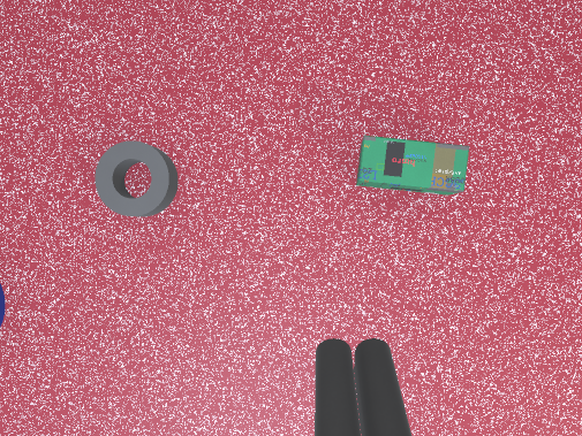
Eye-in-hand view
Q1. What's the depth of the box located at (413,166) in this frame? [mm]
A1. 290

Q2. Pixel (130,81) — depth? [mm]
A2. 360

Q3. how about pixel (335,266), is it farther than 480mm from the camera
A3. No.

